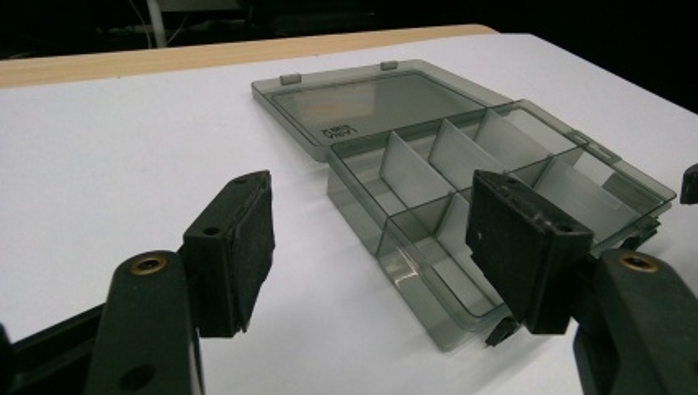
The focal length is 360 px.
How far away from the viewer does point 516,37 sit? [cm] 56 cm
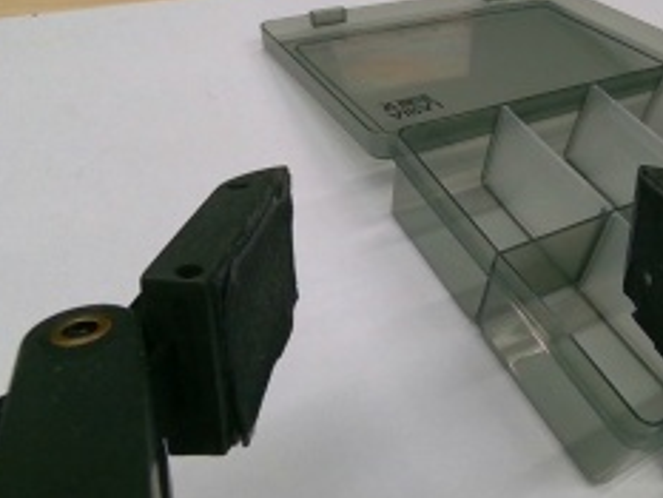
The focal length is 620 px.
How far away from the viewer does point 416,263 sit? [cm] 23 cm
